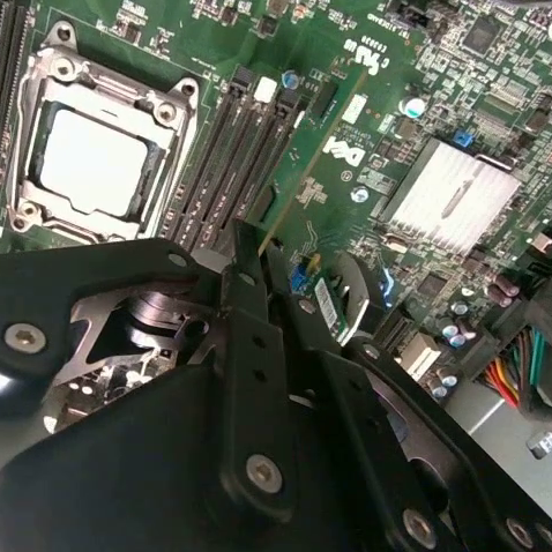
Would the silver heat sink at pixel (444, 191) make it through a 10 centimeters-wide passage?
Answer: Yes.
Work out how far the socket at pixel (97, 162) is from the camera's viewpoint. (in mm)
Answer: Roughly 210 millimeters.
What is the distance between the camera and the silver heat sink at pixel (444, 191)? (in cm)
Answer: Roughly 20.6 centimeters.
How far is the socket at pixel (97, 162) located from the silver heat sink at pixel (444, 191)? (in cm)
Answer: Straight line: 15.8 centimeters.
